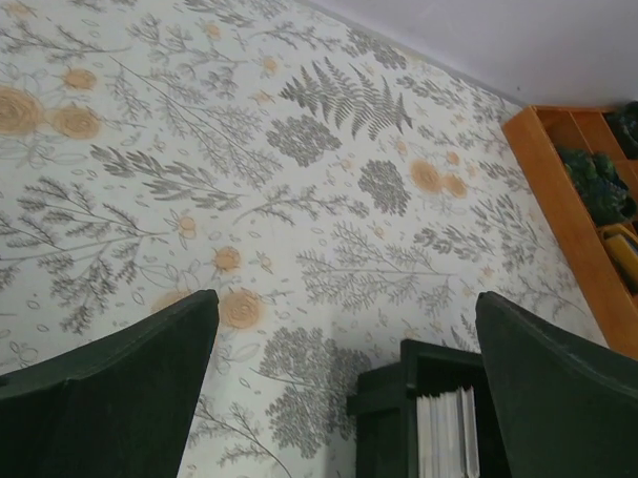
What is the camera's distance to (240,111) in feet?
1.318

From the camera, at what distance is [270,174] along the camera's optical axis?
1.274 ft

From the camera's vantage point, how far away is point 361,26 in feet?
1.742

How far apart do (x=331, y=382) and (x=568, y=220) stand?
0.364 metres

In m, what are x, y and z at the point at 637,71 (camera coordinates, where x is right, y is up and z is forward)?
(0.436, 0.230, 0.583)

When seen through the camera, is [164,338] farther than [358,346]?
No

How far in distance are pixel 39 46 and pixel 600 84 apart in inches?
26.02

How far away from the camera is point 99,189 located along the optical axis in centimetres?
32.1

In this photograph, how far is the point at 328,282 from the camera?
369mm

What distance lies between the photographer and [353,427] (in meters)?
0.328

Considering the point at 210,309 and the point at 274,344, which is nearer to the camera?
the point at 210,309

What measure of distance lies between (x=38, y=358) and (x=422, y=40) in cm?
51.5

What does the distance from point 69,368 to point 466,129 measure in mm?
532

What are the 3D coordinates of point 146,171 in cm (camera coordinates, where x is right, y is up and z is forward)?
(-12.6, 4.9, 34.1)

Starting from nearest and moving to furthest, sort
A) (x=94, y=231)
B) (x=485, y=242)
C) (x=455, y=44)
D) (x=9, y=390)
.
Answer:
(x=9, y=390) → (x=94, y=231) → (x=485, y=242) → (x=455, y=44)

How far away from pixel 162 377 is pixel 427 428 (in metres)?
0.215

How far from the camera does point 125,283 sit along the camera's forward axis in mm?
303

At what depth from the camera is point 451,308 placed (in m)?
0.415

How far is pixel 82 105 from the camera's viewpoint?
13.43 inches

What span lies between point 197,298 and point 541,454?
0.100 metres

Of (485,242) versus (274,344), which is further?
(485,242)

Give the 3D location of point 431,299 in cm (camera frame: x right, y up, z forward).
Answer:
(10.3, -5.6, 40.8)

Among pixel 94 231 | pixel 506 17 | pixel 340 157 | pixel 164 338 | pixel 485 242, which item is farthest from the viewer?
pixel 506 17
